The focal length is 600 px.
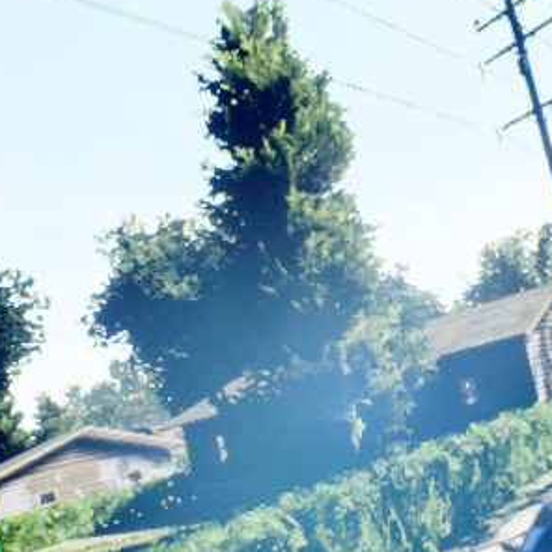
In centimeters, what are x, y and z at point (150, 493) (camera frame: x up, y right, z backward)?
(-1264, -695, -3532)

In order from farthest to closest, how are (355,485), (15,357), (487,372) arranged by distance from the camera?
(15,357), (487,372), (355,485)

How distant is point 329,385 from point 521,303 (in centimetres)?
978

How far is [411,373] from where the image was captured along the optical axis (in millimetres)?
21363

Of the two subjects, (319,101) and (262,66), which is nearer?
(262,66)

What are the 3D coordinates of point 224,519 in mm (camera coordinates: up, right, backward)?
(-10024, -1967, -24414)

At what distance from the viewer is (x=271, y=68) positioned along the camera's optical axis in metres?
24.5

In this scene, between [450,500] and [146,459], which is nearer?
[450,500]

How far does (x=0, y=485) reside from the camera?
34.7m

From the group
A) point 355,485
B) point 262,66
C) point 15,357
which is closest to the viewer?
point 355,485

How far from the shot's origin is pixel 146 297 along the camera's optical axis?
48.2 metres

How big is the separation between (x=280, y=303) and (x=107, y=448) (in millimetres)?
21997

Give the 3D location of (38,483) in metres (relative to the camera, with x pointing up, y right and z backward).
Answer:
(-11.86, -12.91, -35.69)

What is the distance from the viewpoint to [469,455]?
42.5ft

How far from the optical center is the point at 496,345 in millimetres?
21728

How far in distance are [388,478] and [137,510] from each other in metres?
27.7

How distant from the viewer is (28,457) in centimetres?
3533

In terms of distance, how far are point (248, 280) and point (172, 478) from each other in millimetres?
18547

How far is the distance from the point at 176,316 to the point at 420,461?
3770 cm

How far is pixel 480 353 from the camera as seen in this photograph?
72.8 feet

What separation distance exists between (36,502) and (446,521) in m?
29.8

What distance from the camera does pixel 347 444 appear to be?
20.1 m

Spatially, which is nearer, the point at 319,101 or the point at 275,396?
the point at 275,396
